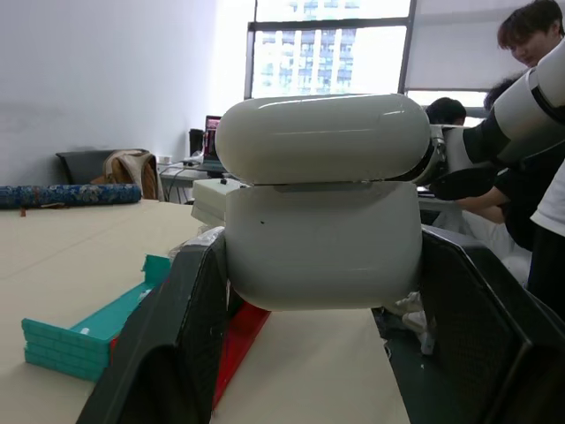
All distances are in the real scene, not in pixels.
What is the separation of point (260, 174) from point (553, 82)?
29.6 centimetres

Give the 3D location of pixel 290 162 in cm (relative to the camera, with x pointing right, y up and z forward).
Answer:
(0.3, 1.2, 8.0)

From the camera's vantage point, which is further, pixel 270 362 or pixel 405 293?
pixel 270 362

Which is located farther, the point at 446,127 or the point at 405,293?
the point at 446,127

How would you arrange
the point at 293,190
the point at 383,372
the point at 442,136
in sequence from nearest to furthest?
the point at 293,190 → the point at 383,372 → the point at 442,136

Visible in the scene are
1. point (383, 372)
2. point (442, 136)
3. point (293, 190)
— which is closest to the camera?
point (293, 190)

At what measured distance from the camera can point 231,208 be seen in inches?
3.66

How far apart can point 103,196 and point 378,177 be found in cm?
81.6

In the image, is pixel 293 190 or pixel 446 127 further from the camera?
pixel 446 127

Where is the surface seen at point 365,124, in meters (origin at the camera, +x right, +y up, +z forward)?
(0.019, 0.020, 0.077)

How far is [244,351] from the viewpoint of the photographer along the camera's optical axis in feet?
0.962

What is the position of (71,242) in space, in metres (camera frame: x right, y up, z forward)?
(-0.321, -0.042, 0.542)

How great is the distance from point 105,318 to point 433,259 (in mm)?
328

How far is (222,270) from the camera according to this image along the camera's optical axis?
9.0 cm

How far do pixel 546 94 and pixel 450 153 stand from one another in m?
0.101

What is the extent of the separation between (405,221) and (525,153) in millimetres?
307

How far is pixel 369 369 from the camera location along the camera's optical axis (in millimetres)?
285

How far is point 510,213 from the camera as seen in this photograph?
37.31 inches

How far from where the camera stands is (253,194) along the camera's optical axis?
9.1 cm

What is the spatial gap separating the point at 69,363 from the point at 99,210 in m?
0.564

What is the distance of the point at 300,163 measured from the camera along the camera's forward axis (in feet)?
0.265

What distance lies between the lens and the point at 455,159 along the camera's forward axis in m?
0.358

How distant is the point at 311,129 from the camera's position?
0.078 m
